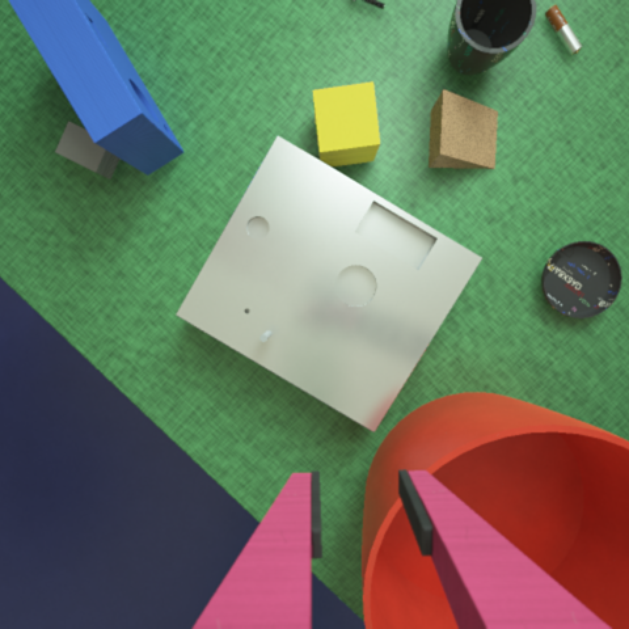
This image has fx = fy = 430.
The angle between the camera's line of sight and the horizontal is 86°.
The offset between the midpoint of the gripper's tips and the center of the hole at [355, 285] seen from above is 48 millimetres.
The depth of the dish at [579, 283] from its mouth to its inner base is 10 millimetres.
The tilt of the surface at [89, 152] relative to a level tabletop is 0°.
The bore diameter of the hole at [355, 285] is 35 millimetres.
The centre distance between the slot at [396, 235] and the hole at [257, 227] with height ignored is 116 millimetres.
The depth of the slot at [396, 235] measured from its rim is 11 millimetres.
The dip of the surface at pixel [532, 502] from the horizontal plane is 0°.
